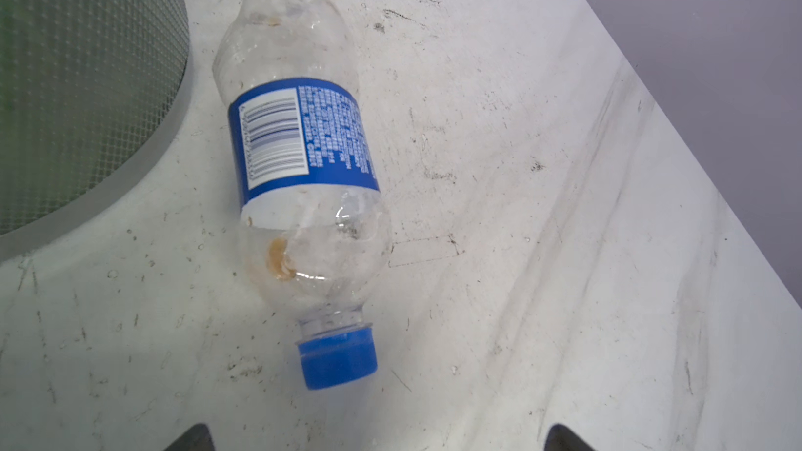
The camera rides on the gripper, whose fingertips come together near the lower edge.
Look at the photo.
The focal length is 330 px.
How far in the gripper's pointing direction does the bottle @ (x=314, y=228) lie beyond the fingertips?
55 millimetres.

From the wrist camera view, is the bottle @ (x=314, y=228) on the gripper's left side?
Yes.

